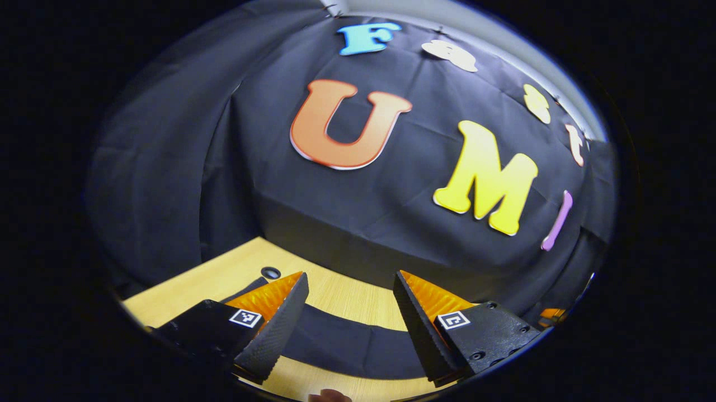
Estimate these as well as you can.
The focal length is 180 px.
- What is the direct line distance between the spot at pixel (312, 119) and the table at (346, 293)?
1: 34.8 cm
2: 88.3 cm
3: 55.4 cm
4: 140.7 cm
- 3: 55.4 cm
- Distance of the table at (346, 293) from the lens?
1: 44.0 cm
2: 186.3 cm
3: 90.5 cm
- 1: 44.0 cm
- How far is the spot at pixel (312, 119) from me, looking through this camera?
1: 42.9 cm
2: 11.3 cm
3: 17.6 cm
4: 27.5 cm
- 1: 42.9 cm
- Estimate how far from the lens the spot at pixel (483, 238) is.
1: 4.2 cm
2: 42.8 cm
3: 19.7 cm
4: 9.1 cm
- 2: 42.8 cm
- the camera and the spot at pixel (306, 137) less than 20 cm apart?
1: No
2: Yes
- 1: No
